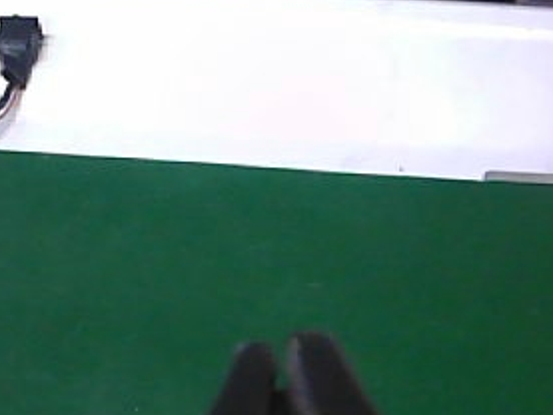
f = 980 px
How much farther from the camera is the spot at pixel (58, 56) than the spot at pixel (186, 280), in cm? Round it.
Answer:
about 16 cm
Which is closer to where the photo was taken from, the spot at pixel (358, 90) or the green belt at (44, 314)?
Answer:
the green belt at (44, 314)
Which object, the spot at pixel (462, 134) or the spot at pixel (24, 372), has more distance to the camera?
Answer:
the spot at pixel (462, 134)
